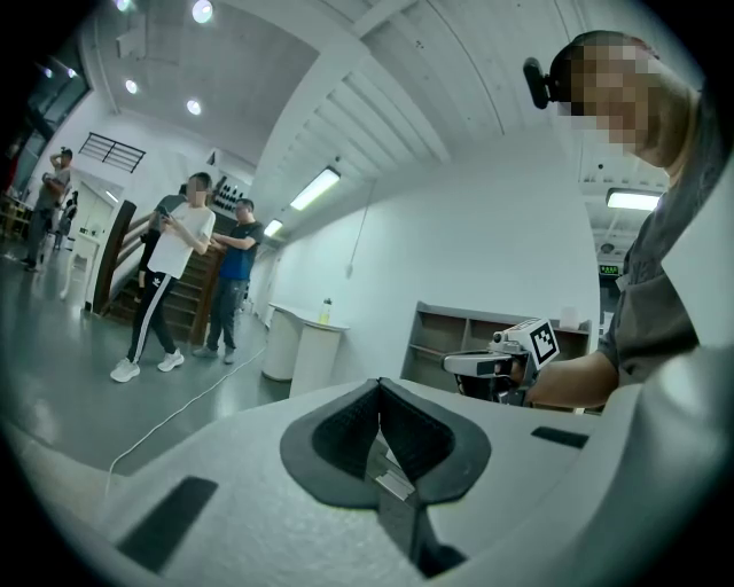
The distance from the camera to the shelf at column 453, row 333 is 95 centimetres.
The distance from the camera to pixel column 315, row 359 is 118 centimetres.
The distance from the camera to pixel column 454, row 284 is 105 centimetres.
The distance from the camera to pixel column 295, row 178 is 225 centimetres.
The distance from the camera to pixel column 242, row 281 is 158 centimetres.
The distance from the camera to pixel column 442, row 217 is 123 centimetres.
